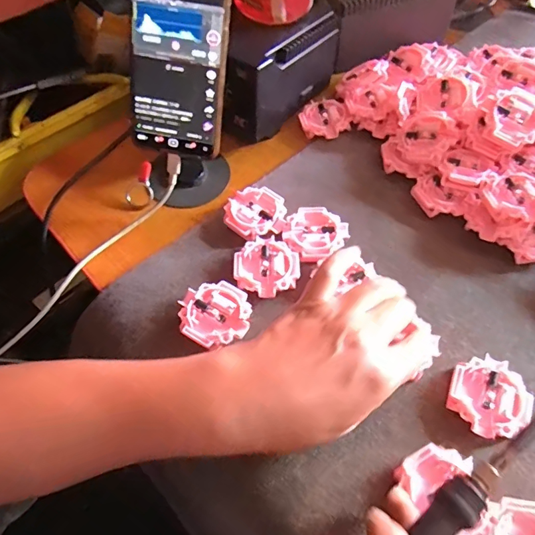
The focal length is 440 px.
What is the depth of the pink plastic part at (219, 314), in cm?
33.9
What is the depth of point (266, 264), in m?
0.356
